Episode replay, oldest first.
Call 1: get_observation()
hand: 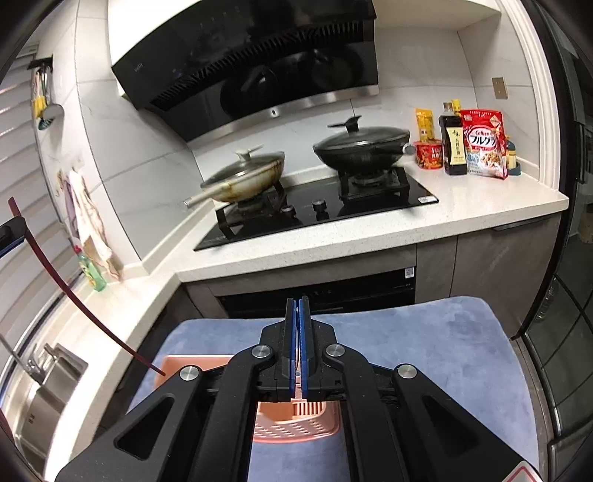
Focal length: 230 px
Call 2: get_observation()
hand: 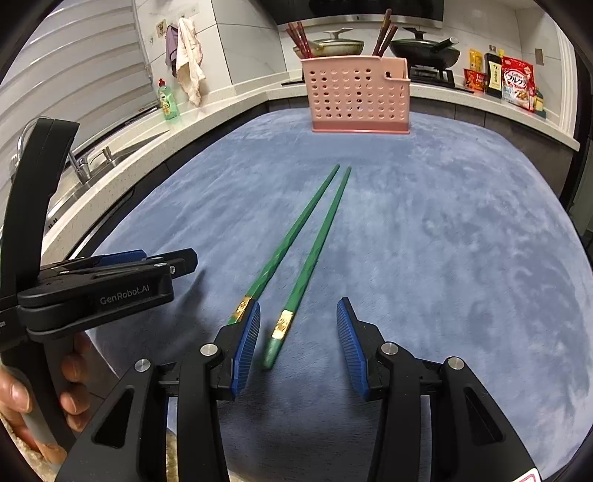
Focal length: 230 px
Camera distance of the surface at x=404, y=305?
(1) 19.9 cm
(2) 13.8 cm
2
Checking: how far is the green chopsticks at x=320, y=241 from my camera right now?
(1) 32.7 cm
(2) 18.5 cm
2
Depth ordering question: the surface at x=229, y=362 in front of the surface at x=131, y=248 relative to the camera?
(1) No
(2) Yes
2
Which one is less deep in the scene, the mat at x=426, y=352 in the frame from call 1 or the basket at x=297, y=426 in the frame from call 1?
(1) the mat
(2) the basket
2
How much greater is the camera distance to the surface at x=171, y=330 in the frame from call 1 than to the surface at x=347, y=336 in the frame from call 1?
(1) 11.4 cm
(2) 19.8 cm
2
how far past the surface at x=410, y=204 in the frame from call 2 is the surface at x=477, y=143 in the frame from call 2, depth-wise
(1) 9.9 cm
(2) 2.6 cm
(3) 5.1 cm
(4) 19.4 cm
1
